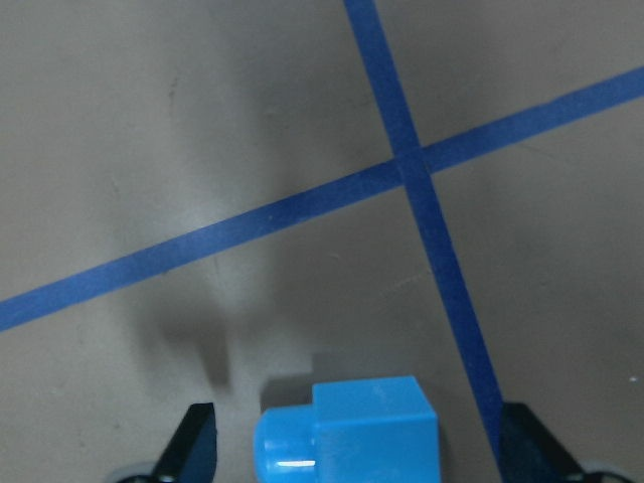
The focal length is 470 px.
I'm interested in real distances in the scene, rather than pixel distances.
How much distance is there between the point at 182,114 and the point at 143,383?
0.097 metres

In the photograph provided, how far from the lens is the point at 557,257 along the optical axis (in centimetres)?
17.1

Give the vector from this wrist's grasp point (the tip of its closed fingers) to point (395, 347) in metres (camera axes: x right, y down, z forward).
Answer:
(0.014, -0.019, 0.012)

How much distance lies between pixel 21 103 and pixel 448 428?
19.0 centimetres

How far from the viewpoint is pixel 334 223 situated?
0.545 ft

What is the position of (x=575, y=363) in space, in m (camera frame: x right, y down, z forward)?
(0.095, 0.045, 0.176)

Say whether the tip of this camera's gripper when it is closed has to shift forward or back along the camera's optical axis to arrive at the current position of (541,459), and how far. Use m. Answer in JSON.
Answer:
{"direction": "back", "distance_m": 0.044}

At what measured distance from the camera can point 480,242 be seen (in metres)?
0.169

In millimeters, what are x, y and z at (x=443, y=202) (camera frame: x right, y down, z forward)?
(43, -15, 167)

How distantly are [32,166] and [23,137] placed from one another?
1.0 centimetres

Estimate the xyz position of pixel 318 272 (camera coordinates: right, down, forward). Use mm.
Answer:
(-2, 10, 168)

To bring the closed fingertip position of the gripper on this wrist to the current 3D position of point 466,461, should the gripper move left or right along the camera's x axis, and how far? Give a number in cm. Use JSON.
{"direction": "right", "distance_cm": 4.2}

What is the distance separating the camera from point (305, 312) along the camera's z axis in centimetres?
16.9

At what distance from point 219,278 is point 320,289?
3.6 cm

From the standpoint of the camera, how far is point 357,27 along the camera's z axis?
160mm

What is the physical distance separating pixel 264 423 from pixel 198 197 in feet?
0.261

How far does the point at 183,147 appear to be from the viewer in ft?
0.528

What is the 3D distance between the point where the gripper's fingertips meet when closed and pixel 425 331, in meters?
0.037

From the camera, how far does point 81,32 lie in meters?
0.155

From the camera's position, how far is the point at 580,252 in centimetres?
17.2

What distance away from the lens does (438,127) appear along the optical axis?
0.540ft

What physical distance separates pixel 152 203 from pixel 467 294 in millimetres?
117
